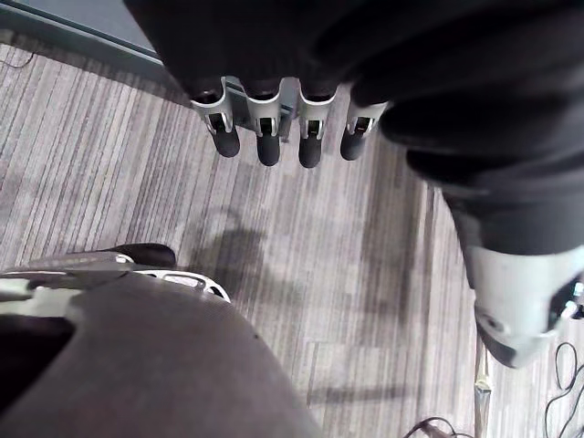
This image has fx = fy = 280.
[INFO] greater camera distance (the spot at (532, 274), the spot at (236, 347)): The spot at (236, 347)
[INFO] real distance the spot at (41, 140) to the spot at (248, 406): 604 millimeters
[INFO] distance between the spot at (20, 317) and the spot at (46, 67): 577 millimeters
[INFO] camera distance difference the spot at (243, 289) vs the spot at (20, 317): 470 millimeters
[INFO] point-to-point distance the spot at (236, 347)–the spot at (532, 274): 110 millimeters
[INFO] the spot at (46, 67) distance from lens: 474 millimeters
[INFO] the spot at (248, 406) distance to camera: 89 millimeters
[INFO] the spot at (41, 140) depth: 467 millimeters
